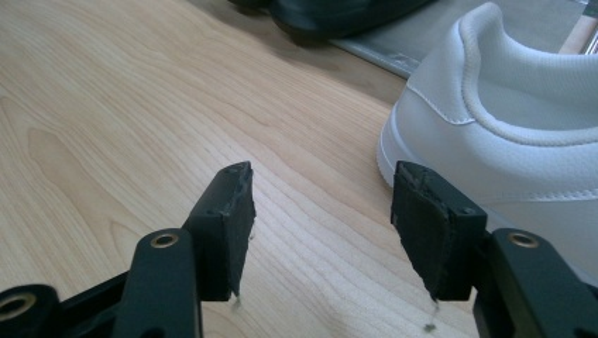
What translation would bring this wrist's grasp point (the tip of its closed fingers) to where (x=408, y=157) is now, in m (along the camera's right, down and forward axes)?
(0.056, -0.013, 0.069)

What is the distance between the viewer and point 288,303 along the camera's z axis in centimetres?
17.2

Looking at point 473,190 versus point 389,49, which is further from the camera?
point 389,49

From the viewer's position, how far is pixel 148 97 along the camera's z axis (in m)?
0.269

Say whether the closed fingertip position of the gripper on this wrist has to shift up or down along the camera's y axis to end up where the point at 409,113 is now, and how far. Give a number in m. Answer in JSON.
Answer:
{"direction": "up", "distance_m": 0.038}

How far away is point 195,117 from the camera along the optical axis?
10.02 inches

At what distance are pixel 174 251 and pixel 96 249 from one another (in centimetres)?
16.6

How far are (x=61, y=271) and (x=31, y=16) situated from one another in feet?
1.079

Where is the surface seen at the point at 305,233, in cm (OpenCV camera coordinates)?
(0.5, 4.1, 19.5)

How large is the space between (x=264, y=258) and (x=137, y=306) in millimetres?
140

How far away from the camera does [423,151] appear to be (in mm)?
168

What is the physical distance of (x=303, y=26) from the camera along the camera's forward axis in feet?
0.890

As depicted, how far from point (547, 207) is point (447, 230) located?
0.099 metres

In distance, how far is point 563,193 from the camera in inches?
5.00

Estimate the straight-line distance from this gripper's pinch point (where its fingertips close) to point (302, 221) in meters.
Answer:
0.092

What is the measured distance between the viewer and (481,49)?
0.162m

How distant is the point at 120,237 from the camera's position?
19.6 centimetres

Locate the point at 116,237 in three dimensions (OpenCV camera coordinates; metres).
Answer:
(-0.117, 0.044, 0.196)

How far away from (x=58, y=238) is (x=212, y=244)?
0.186 metres

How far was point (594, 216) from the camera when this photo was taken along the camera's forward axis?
0.409ft

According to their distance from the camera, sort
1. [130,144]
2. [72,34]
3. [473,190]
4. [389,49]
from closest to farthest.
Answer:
[473,190] → [130,144] → [389,49] → [72,34]

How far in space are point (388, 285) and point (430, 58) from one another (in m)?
0.127

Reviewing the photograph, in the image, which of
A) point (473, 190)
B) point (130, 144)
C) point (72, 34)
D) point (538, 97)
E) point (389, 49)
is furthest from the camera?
point (72, 34)

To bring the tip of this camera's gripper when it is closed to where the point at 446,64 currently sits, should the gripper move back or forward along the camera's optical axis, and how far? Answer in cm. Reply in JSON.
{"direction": "forward", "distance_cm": 3.0}

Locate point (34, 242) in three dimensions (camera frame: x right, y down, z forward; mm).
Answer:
(-169, 48, 195)

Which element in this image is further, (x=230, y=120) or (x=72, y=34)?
(x=72, y=34)

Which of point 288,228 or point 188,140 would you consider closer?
point 288,228
